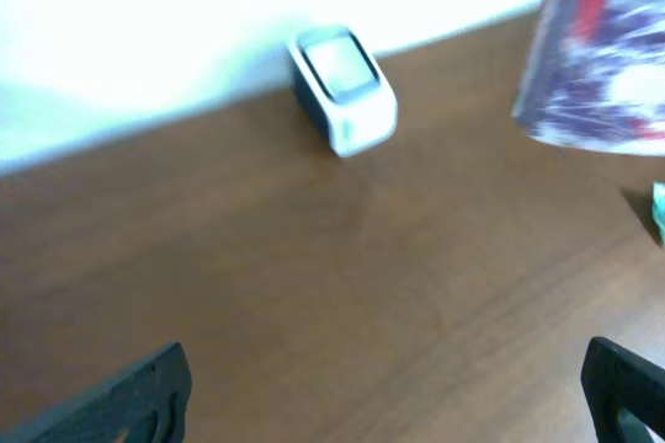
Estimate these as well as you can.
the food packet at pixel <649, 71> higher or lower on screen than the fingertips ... Higher
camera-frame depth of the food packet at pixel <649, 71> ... 23.8 cm
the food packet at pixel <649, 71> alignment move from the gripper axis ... Right by 15.7 cm, then up by 4.9 cm
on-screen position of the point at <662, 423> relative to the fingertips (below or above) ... Below
